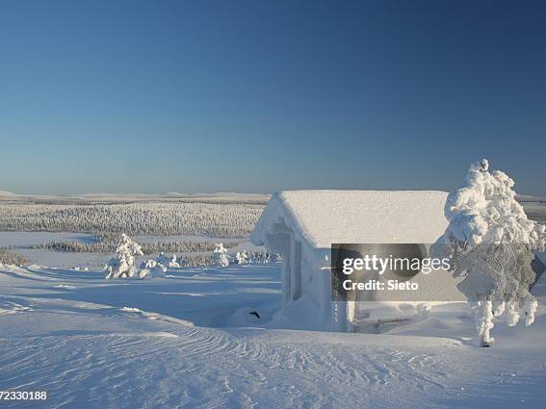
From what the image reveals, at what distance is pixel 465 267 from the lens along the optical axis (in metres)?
10.1

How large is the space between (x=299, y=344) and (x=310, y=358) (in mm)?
1391

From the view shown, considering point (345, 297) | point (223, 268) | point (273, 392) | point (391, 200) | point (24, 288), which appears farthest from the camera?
point (223, 268)

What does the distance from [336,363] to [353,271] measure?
4975 mm

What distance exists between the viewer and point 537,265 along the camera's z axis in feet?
54.0

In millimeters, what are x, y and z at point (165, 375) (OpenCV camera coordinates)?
(-1672, 2661, 6825)

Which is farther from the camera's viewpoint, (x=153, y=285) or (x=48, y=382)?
(x=153, y=285)

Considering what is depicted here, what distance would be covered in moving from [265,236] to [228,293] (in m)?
5.84

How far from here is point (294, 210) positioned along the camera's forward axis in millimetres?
14274

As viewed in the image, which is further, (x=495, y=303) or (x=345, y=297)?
(x=345, y=297)

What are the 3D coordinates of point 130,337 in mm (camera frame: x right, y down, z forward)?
(-3129, 2920, 9671)

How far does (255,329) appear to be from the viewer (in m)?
11.8

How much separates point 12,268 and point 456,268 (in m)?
34.9

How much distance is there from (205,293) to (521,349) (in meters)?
15.9

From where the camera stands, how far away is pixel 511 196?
10.1m

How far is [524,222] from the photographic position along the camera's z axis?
32.6ft

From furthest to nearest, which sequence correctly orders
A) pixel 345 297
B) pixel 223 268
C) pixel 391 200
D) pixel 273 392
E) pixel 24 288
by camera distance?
pixel 223 268 → pixel 24 288 → pixel 391 200 → pixel 345 297 → pixel 273 392

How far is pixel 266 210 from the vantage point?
17.1 m

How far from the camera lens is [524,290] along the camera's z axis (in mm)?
10093

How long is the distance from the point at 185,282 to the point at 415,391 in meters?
22.1

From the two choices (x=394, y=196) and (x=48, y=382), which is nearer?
(x=48, y=382)

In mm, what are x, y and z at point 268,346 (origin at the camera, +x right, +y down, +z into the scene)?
(-100, 3002, 9236)

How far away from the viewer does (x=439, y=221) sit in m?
14.7
